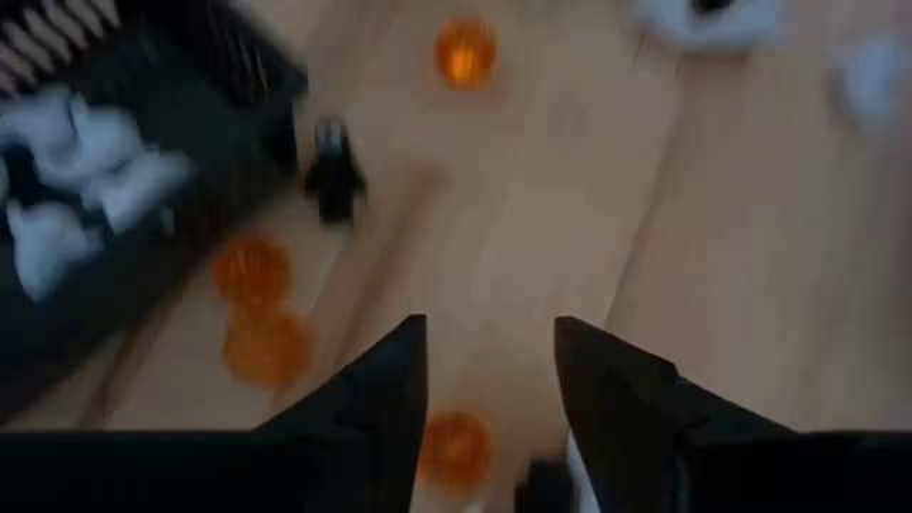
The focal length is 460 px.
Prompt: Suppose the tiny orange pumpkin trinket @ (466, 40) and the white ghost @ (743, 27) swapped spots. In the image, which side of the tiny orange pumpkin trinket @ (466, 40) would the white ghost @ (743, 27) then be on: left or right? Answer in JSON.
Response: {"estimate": "left"}

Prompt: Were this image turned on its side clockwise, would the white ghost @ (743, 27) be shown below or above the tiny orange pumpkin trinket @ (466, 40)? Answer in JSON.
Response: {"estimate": "below"}

